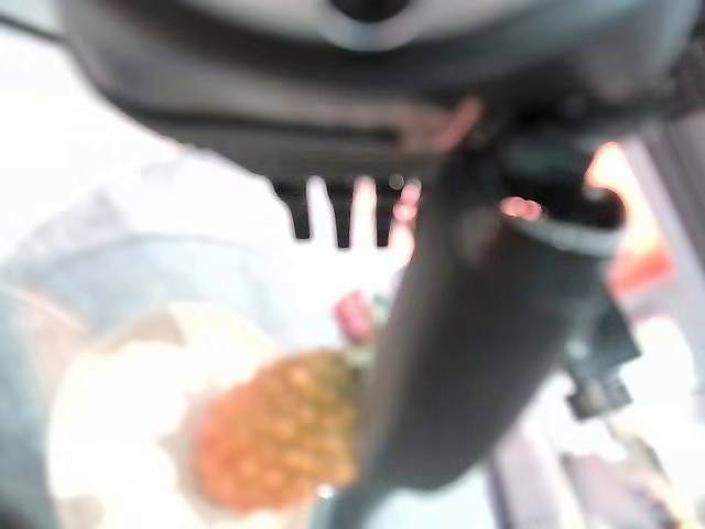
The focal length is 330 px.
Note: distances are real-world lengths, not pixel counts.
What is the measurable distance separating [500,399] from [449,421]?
0.056 ft

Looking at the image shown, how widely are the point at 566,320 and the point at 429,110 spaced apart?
4.2 cm

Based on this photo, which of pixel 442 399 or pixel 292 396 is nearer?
pixel 442 399

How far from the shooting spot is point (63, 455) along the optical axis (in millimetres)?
164

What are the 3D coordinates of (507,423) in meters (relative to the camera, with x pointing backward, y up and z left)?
(-0.084, -0.037, -0.035)

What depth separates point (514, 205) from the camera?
5.2 cm

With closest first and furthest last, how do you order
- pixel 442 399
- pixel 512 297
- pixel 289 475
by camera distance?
pixel 512 297 < pixel 442 399 < pixel 289 475

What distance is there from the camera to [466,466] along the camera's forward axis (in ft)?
0.331

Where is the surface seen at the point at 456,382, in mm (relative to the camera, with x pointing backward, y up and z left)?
(-76, -24, -20)

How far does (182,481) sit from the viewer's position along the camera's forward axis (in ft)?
0.584

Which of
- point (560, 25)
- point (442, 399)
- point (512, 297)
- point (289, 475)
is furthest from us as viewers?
point (289, 475)

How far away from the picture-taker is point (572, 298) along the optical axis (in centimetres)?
5.6

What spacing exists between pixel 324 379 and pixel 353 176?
4.88 inches

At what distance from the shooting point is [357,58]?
40mm

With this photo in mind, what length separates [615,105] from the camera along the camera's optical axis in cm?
4.7

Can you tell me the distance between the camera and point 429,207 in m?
0.066

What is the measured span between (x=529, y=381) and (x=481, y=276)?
0.098 ft

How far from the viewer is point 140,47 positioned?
1.60 inches

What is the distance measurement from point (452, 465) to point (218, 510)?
0.477 ft

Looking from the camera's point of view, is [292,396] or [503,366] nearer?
[503,366]

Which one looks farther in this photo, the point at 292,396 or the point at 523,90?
the point at 292,396

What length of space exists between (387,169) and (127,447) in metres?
0.204

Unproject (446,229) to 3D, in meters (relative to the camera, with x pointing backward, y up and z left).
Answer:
(-0.061, 0.009, -0.014)
